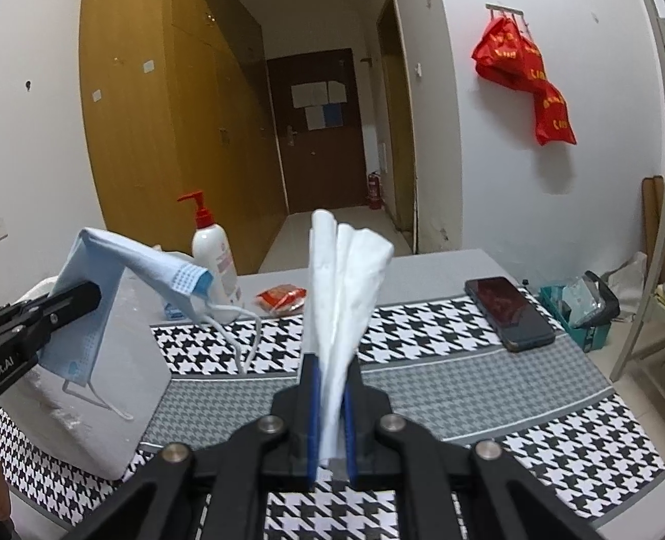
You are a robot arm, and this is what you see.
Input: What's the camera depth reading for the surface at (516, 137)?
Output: 1134 millimeters.
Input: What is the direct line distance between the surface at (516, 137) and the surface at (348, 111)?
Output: 2767 millimeters.
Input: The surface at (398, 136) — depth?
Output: 2564 millimeters.
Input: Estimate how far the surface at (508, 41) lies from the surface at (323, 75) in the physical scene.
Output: 2916 millimeters.
